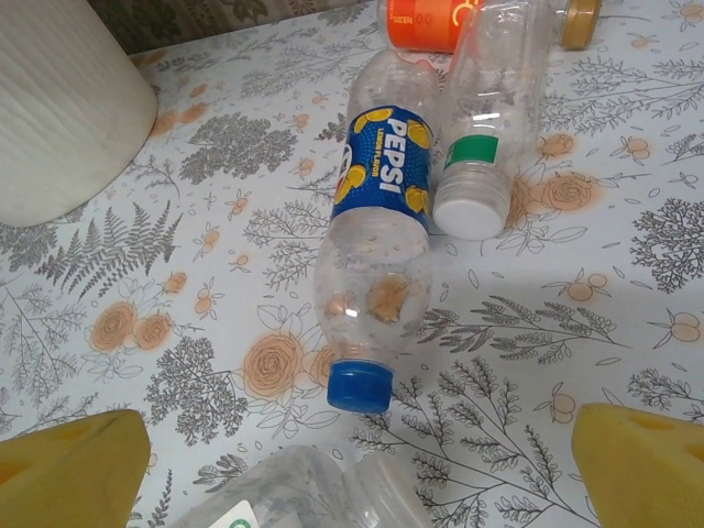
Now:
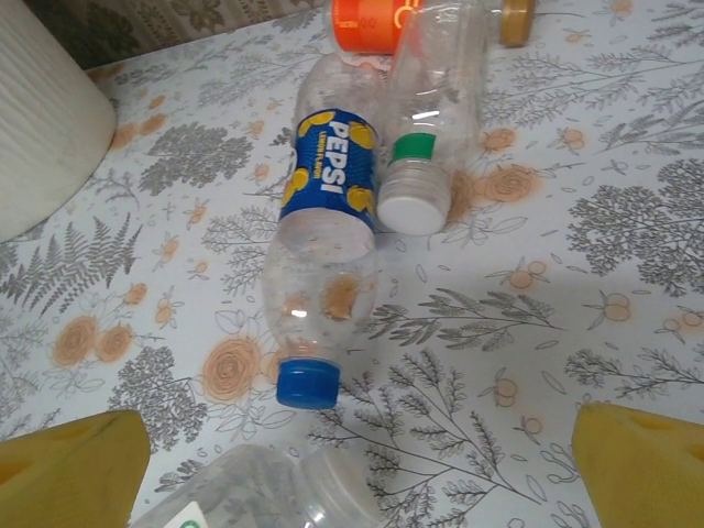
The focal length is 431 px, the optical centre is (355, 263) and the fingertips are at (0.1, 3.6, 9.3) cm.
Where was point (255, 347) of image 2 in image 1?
[298, 344]
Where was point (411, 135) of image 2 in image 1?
[472, 137]
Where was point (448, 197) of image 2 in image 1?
[508, 202]
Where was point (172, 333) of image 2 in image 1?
[212, 325]
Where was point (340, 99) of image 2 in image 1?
[393, 96]
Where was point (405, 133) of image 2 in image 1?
[465, 134]
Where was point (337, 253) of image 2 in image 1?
[395, 254]
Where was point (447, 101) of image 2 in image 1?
[506, 104]
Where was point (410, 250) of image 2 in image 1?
[462, 254]
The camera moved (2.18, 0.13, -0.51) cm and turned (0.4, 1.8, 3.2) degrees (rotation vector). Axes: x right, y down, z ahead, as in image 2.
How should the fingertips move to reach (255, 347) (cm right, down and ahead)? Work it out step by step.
Match in image 1: (298, 344)
Lens distortion: small
Without the rotation = (298, 344) rotated by (-0.4, -1.8, -3.2) degrees = (289, 351)
Shift in x = 289 − 255 = 34 px
Pixels from centre = 289 − 355 = -66 px
Depth = (focal length × move right − pixels from centre × move ahead) ÷ shift = (431 × 2.18 − (-66) × (-0.51)) ÷ 34 = (939.58 − 33.66) ÷ 34 = 905.92 ÷ 34 = 26.6 cm
Right of the camera = (x − centre x) × depth ÷ focal length = (255 − 355) × 26.6 ÷ 431 = -6.2 cm
Down from the camera = (y − centre y) × depth ÷ focal length = (347 − 263) × 26.6 ÷ 431 = 5.2 cm
From the fingertips = (right, down, depth) − fingertips = (-6.2, 5.2, 26.6) − (0.1, 3.6, 9.3) = (-6.3, 1.6, 17.3) cm
Would the fingertips close on that exact spot? no
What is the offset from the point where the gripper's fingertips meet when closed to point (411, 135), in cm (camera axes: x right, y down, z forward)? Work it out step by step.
Match in image 1: (472, 137)
Lens distortion: small
Without the rotation = (472, 137) rotated by (-0.4, -1.8, -3.2) degrees = (450, 135)
Shift in x = 450 − 411 = 39 px
Pixels from centre = 450 − 355 = 95 px
Depth = (focal length × move right − pixels from centre × move ahead) ÷ shift = (431 × 2.18 − 95 × (-0.51)) ÷ 39 = (939.58 − (-48.45)) ÷ 39 = 988.03 ÷ 39 = 25.3 cm
Right of the camera = (x − centre x) × depth ÷ focal length = (411 − 355) × 25.3 ÷ 431 = 3.3 cm
Down from the camera = (y − centre y) × depth ÷ focal length = (135 − 263) × 25.3 ÷ 431 = -7.5 cm
From the fingertips = (right, down, depth) − fingertips = (3.3, -7.5, 25.3) − (0.1, 3.6, 9.3) = (3.2, -11.1, 16.0) cm
Would the fingertips close on that exact spot? no
